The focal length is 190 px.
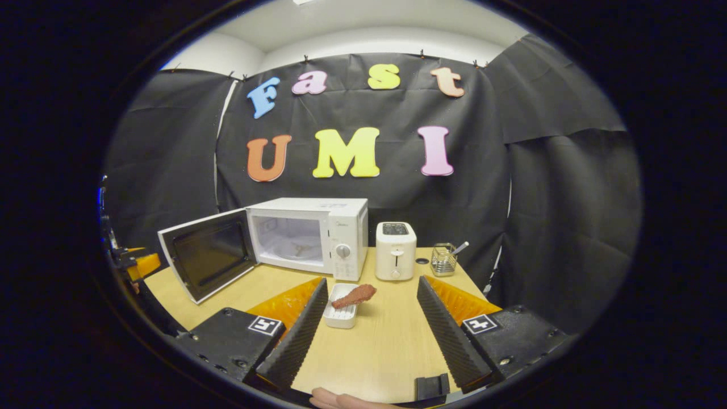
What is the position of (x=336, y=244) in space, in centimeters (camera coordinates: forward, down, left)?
(53.9, 12.4, 8.7)

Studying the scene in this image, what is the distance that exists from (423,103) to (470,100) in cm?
29.7

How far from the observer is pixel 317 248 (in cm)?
73.6

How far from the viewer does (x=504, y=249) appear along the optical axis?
797 mm

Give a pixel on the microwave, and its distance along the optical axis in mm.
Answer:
(309, 236), 885 mm

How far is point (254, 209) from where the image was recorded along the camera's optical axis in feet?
1.97

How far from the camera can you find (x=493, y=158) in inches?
31.41

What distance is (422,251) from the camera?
82.1 centimetres

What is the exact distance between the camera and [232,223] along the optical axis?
1.734ft

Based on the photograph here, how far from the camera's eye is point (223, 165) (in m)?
1.02

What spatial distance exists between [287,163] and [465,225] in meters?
1.08

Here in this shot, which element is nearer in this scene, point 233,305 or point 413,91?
point 233,305

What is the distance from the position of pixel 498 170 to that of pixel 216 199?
1.85 meters

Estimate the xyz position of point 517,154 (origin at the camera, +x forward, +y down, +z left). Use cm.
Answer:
(66.2, -31.1, -78.1)

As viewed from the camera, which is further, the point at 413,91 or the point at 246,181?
the point at 246,181

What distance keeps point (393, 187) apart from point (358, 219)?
45.8 cm

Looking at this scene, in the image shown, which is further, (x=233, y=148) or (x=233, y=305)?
(x=233, y=148)

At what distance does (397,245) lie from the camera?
55.0 centimetres
